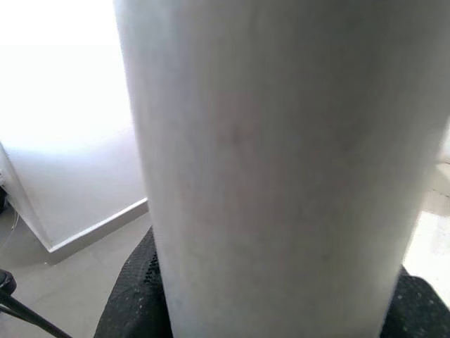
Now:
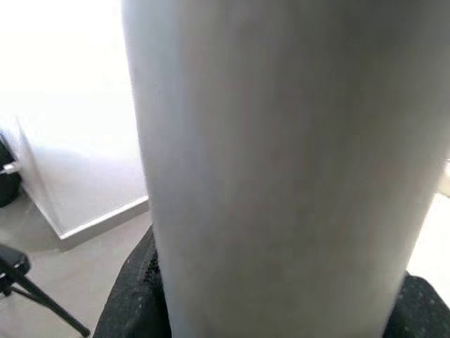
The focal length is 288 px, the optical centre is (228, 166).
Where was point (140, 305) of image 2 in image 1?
on the gripper
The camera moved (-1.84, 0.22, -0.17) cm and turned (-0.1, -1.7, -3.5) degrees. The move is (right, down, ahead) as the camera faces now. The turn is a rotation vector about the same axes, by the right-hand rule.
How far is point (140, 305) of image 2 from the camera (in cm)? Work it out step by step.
Same point in image 1: it moves with the camera, so can't triangulate
Depth by eye ≈ 6.2 cm
